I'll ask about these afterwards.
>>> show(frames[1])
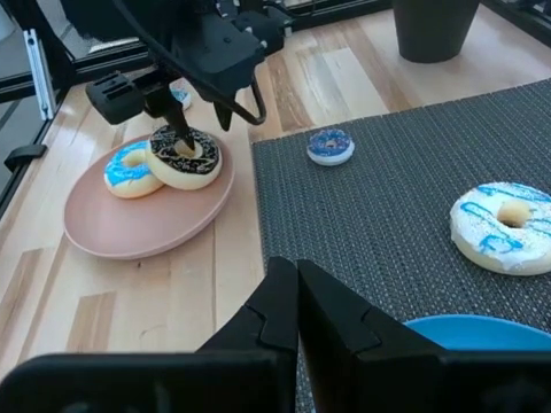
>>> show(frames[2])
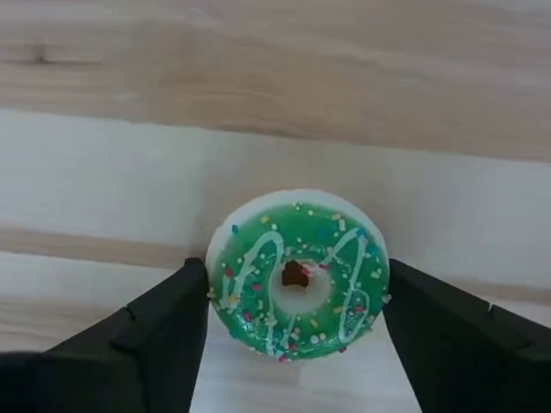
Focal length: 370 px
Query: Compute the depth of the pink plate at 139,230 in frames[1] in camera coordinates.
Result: 37.8cm
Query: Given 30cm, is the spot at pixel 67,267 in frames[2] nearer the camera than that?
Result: yes
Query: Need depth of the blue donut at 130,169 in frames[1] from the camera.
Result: 40.8cm
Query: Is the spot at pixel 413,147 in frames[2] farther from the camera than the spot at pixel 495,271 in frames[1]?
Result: no
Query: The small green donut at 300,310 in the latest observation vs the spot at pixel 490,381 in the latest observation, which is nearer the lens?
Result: the spot at pixel 490,381 in the latest observation
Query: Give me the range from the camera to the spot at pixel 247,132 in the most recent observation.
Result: 9.4cm
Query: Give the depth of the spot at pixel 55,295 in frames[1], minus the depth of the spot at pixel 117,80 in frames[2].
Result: 25.7cm
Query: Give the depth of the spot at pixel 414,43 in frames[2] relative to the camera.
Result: 8.6cm
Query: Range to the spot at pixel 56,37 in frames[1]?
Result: 63.1cm
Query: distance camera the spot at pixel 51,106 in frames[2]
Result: 9.2cm
